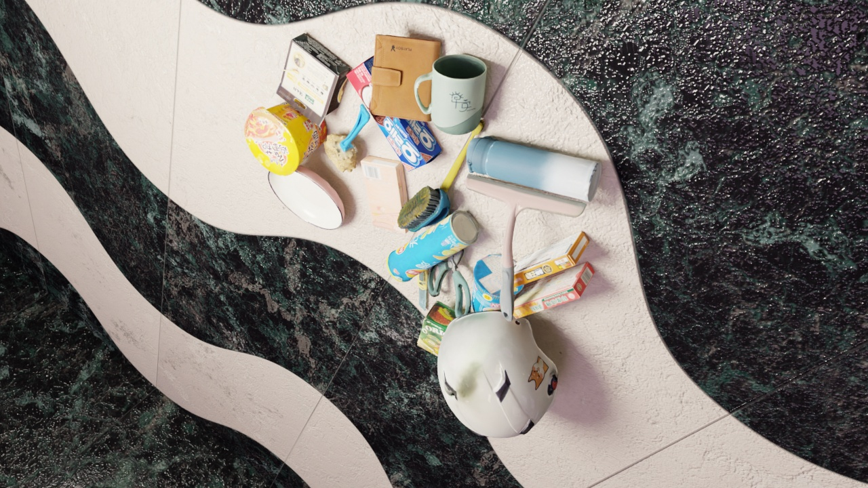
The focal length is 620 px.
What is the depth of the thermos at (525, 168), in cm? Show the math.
Edge pixels: (467, 150), (597, 183)
Actual size across the line of sight ≈ 21.8 cm
Apparent size = √((597 - 467)² + (183 - 150)²) = 134 px
Distance = focal length × actual size / apparent size = 620 × 21.8 / 134 = 100.9 cm
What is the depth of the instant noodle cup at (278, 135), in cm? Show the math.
Edge pixels: (253, 110), (305, 160)
Actual size across the line of sight ≈ 14.3 cm
Apparent size = √((305 - 253)² + (160 - 110)²) = 72 px
Distance = focal length × actual size / apparent size = 620 × 14.3 / 72 = 123.1 cm
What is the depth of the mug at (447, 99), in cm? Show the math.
Edge pixels: (451, 54), (451, 134)
Actual size across the line of sight ≈ 12.8 cm
Apparent size = 134 - 54 = 80 px
Distance = focal length × actual size / apparent size = 620 × 12.8 / 80 = 99.2 cm
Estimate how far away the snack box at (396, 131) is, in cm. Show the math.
Edge pixels: (361, 62), (427, 163)
Actual size across the line of sight ≈ 21.4 cm
Apparent size = √((427 - 361)² + (163 - 62)²) = 121 px
Distance = focal length × actual size / apparent size = 620 × 21.4 / 121 = 109.7 cm
